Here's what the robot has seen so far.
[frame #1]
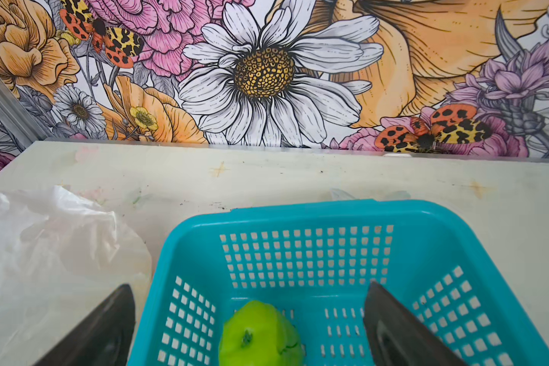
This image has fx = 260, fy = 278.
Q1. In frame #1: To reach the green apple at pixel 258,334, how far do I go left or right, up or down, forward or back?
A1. The fingertips will meet the green apple at pixel 258,334 after a gripper-frame move of 0.4 inches right, 5.2 inches down and 2.5 inches forward.

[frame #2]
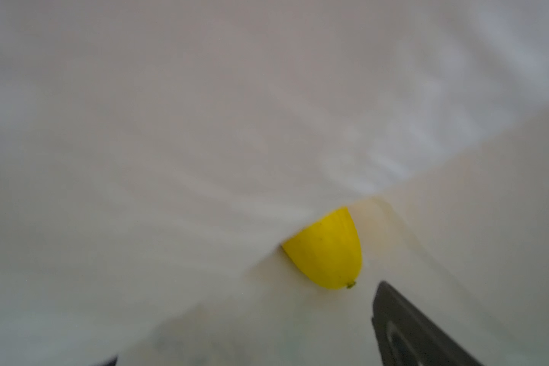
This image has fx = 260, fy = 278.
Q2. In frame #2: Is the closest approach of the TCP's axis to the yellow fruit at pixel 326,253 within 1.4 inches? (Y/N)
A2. N

